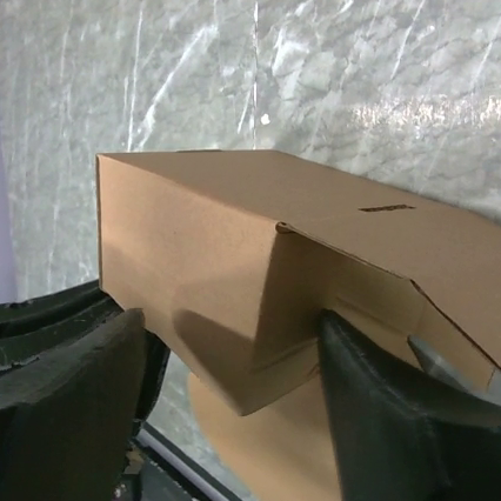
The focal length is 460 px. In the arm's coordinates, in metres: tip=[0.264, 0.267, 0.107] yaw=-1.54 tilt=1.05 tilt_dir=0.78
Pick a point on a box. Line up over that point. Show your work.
Box: pixel (231, 245)
Spot straight below the gripper: (229, 320)
Error right in the image: about 0.010 m
Error up in the image: about 0.027 m
Image right, in the arm's axes = (cos(yaw), sin(yaw)) = (cos(-1.54), sin(-1.54)) = (0.031, -1.000)
Image up, in the arm's axes = (-sin(yaw), cos(yaw)) = (1.000, 0.031)
Move = error right * image right + error up * image up = 0.010 * (0.031, -1.000) + 0.027 * (1.000, 0.031) = (0.027, -0.009) m
Goal = tip + move = (0.264, 0.267) + (0.027, -0.009) = (0.291, 0.258) m
Distance to move = sqrt(0.027^2 + (-0.009)^2) = 0.028 m
Lined up to begin with (within 0.02 m)? 0.028 >= 0.02, so no
